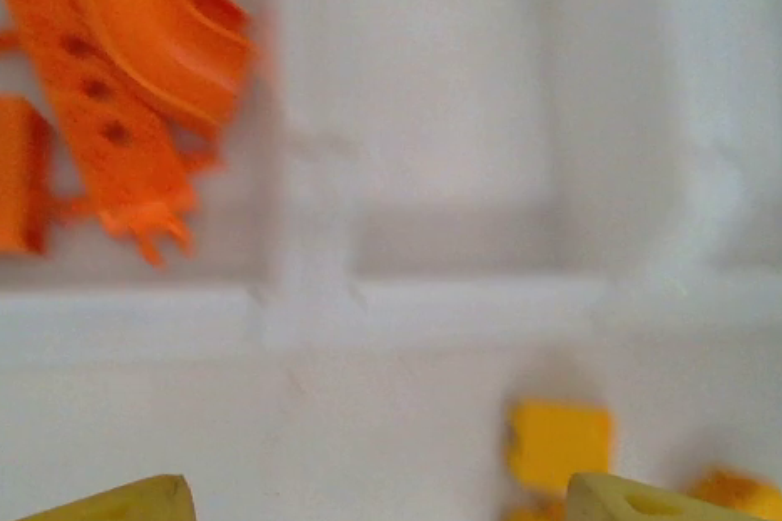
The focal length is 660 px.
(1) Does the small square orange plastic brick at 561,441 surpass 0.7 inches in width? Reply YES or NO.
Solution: YES.
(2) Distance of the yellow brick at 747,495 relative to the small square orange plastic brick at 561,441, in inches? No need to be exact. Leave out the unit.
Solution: 3
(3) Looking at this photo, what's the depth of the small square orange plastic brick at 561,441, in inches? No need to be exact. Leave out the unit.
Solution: 9
